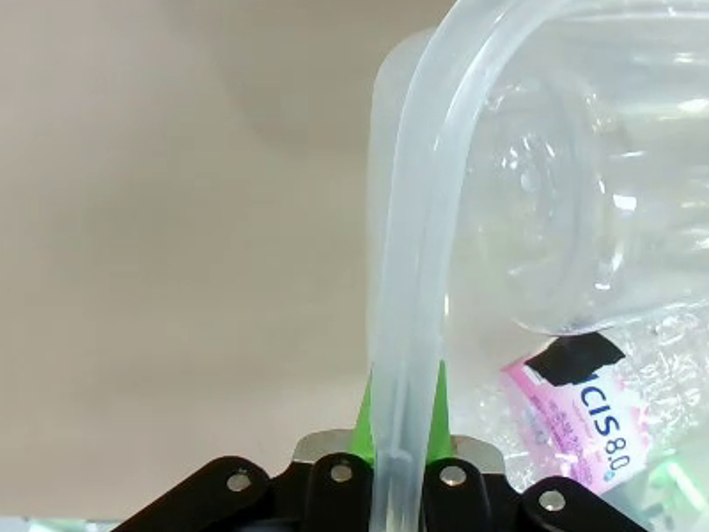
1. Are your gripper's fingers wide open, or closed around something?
Closed around something
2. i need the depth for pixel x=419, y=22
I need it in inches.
About 12.1in from the camera.
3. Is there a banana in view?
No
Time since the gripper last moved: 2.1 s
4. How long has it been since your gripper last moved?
2.1 s
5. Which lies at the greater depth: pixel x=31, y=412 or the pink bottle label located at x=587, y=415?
Pixel x=31, y=412 is the more distant one.
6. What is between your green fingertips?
The rim of a translucent plastic container is between your green fingertips.
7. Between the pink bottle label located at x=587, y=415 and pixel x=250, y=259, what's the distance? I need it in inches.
My estimate is 7.8in.
